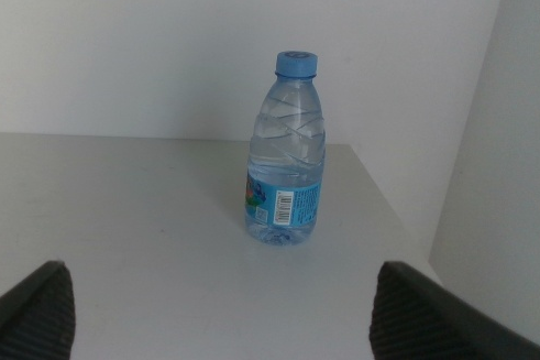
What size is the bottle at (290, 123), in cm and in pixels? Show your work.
Physical size: about 16.6 cm
Edges: (276, 243), (299, 52)
Size in pixels = sqrt((299 - 276)^2 + (243 - 52)^2) = 192 px
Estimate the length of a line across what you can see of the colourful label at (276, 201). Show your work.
Physical size: about 6.2 cm
Edges: (246, 198), (317, 207)
Size in pixels = sqrt((317 - 246)^2 + (207 - 198)^2) = 72 px
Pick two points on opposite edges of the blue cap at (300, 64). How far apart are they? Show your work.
Physical size: about 3.0 cm
Edges: (276, 64), (316, 64)
Size in pixels = 316 - 276 = 40 px
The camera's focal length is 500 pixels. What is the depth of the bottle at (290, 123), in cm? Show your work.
Depth = focal length * physical size / size in pixels = 500 * 16.6 / 192 = 43.2 cm
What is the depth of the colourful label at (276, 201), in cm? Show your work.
Depth = focal length * physical size / size in pixels = 500 * 6.2 / 72 = 43.1 cm
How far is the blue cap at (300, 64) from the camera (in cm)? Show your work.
Depth = focal length * physical size / size in pixels = 500 * 3.0 / 40 = 37.5 cm
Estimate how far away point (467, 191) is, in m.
0.644
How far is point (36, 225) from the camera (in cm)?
46.6
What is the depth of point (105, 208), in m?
0.500
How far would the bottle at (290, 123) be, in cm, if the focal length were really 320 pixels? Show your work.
Depth = focal length * physical size / size in pixels = 320 * 16.6 / 192 = 27.7 cm
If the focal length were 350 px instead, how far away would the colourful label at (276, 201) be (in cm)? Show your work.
Depth = focal length * physical size / size in pixels = 350 * 6.2 / 72 = 30.1 cm
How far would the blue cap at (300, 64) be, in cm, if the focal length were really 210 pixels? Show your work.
Depth = focal length * physical size / size in pixels = 210 * 3.0 / 40 = 15.8 cm
